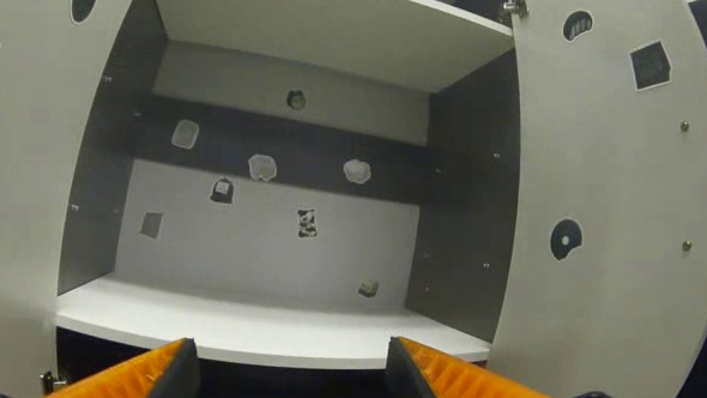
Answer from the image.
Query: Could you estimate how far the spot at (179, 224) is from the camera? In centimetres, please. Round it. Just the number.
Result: 54
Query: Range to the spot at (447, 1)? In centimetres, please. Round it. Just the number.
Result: 58
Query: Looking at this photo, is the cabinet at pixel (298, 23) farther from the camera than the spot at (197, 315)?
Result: yes
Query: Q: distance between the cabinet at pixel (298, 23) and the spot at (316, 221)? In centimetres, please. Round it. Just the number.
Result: 34
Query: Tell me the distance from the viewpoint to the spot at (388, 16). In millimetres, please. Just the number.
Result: 429
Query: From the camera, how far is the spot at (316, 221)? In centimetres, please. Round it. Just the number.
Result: 61
